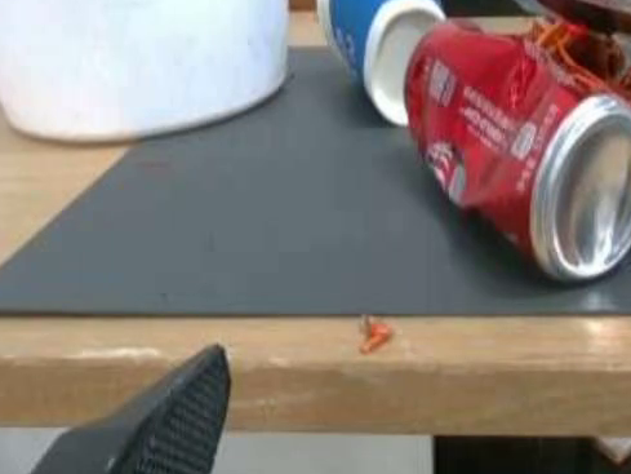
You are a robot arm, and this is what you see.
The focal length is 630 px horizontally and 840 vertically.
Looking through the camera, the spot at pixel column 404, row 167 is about 0.339 m away.
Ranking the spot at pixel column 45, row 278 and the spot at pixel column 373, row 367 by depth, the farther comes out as the spot at pixel column 45, row 278.
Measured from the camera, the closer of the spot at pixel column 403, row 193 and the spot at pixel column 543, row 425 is the spot at pixel column 543, row 425.
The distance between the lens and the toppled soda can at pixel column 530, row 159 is 0.214 m.
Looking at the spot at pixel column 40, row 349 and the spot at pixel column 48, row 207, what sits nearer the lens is the spot at pixel column 40, row 349.
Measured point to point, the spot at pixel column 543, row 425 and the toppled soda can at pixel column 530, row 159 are 0.070 m apart.
